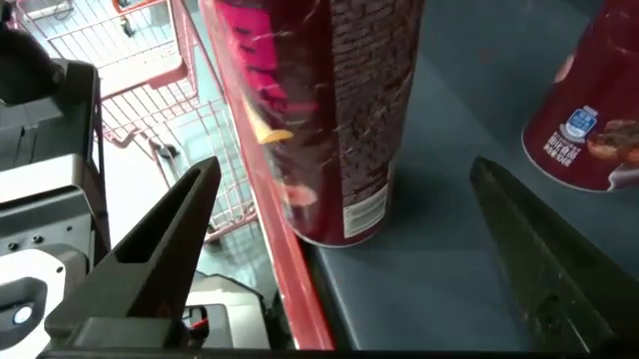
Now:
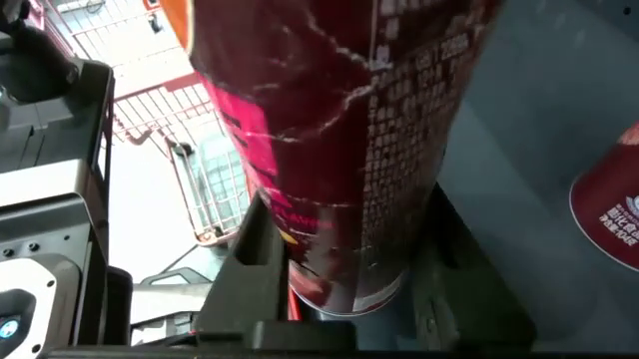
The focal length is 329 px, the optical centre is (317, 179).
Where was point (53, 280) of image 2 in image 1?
[62, 266]
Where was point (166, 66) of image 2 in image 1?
[146, 66]
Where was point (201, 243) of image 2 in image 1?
hidden
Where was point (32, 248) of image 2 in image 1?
[36, 241]
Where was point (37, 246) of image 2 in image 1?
[41, 238]
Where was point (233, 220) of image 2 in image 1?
[223, 216]
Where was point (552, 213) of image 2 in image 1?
[509, 152]
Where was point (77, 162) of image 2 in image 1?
[72, 156]
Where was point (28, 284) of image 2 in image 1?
[38, 272]
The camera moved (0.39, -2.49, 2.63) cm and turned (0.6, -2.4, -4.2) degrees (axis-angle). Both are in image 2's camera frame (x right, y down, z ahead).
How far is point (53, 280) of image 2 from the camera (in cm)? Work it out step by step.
Match in image 1: (62, 266)
Lens distortion: small
Without the rotation = (62, 266) rotated by (-0.6, 2.4, 4.2) degrees = (77, 249)
Shift in y = 249 − 280 = -31 px
Pixels from centre = 249 − 179 = 70 px
Depth = (focal length × move down − pixels from centre × move ahead) ÷ shift = (329 × (-2.49) − 70 × 2.63) ÷ (-31) = (-819.21 − 184.1) ÷ (-31) = -1003.31 ÷ (-31) = 32.4 cm
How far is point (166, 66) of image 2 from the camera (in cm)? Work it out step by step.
Match in image 1: (146, 66)
Lens distortion: small
Without the rotation = (146, 66) rotated by (-0.6, 2.4, 4.2) degrees = (172, 61)
Shift in x = 172 − 166 = 6 px, too small to triangulate
Estimated depth ≈ 64.2 cm
